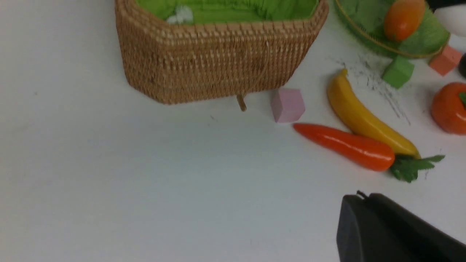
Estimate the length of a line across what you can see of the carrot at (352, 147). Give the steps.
Physical span ≈ 14.7 cm
Endpoints: (292, 126), (393, 162)
Span in pixels = √((393 − 292)² + (162 − 126)²) = 107 px
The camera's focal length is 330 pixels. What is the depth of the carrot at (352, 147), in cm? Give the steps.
Depth = focal length × physical span ÷ span in pixels = 330 × 14.7 ÷ 107 = 45.3 cm
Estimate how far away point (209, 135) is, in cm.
46.0
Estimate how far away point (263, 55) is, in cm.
41.6
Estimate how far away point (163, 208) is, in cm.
39.6
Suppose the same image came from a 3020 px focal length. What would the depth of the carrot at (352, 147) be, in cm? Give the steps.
Depth = focal length × physical span ÷ span in pixels = 3020 × 14.7 ÷ 107 = 414.9 cm
